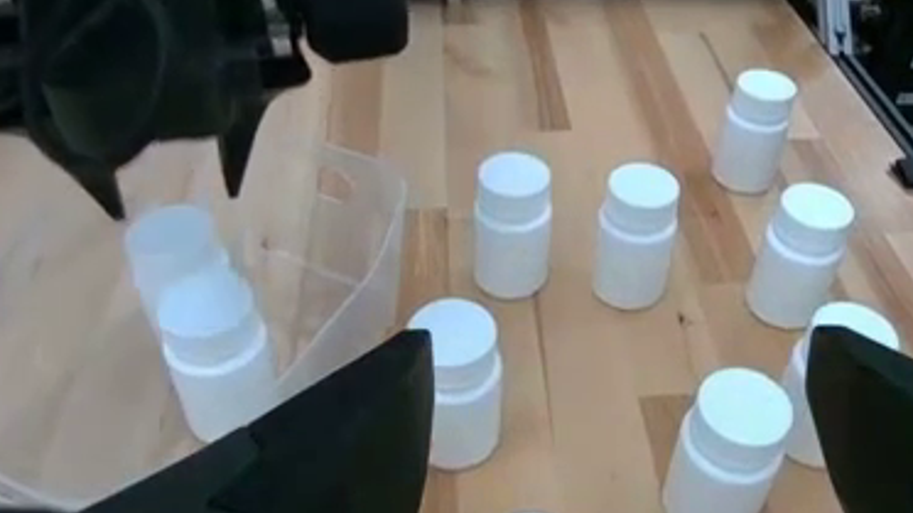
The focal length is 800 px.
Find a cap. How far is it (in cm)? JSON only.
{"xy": [462, 327], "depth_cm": 31.6}
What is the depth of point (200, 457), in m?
0.068
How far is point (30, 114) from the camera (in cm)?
23.3
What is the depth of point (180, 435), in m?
0.349
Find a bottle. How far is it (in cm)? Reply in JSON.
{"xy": [735, 428], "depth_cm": 28.8}
